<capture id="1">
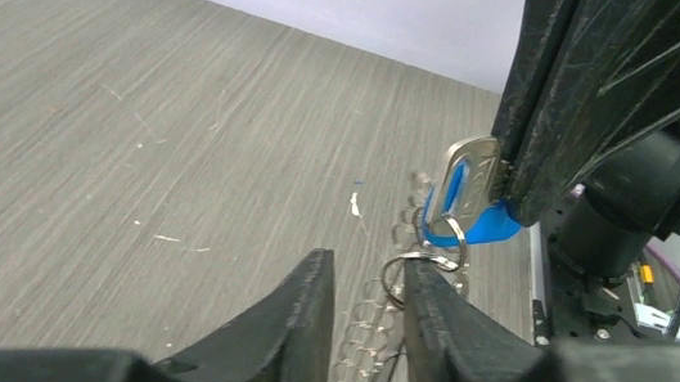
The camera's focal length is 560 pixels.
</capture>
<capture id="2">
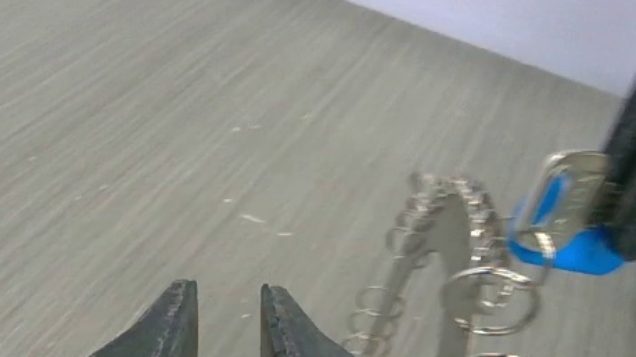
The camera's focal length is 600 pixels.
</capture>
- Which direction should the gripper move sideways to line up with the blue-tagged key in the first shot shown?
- Right
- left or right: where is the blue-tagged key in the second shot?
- Right
